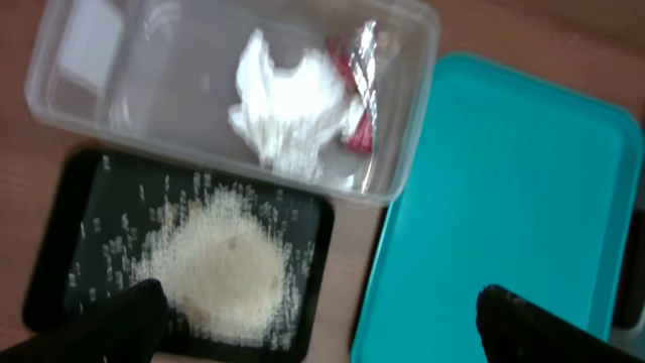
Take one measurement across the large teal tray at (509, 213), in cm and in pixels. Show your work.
Physical size ≈ 29.7 cm
Edge pixels: (394, 204), (621, 259)
Size in the image = sqrt((621 - 394)^2 + (259 - 204)^2) = 234 px
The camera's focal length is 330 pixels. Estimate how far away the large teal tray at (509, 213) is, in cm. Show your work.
Depth = focal length * physical size / size in the image = 330 * 29.7 / 234 = 41.9 cm
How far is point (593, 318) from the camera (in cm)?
40.5
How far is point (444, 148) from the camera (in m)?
0.40
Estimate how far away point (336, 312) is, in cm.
37.2
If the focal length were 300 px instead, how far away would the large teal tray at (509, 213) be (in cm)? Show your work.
Depth = focal length * physical size / size in the image = 300 * 29.7 / 234 = 38.1 cm
